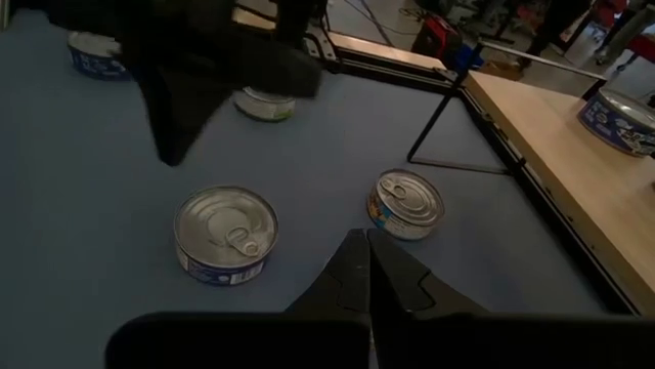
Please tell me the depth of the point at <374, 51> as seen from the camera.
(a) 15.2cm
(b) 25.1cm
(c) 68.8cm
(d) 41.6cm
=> c
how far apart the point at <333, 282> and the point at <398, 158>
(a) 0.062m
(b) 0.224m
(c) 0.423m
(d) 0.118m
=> c
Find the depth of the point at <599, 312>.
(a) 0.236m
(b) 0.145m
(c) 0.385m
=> c
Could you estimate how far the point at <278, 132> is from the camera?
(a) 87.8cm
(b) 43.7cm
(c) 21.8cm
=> b
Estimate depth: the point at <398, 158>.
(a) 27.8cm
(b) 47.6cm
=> b
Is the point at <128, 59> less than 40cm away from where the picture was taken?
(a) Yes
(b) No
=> a
